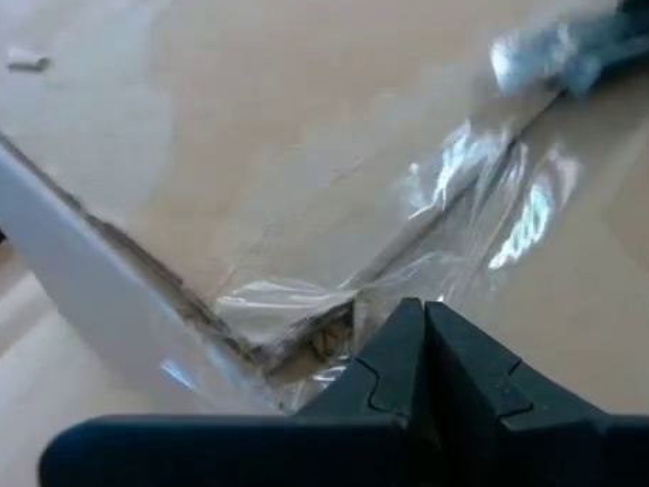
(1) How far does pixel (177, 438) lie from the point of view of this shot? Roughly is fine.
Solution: About 36 millimeters.
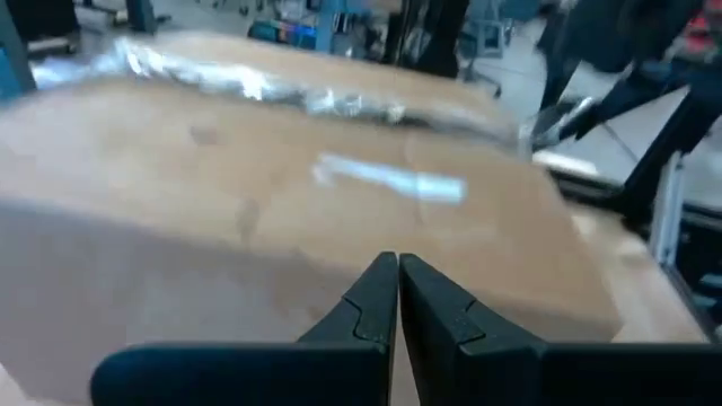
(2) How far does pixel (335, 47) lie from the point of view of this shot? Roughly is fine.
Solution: About 2061 millimeters.
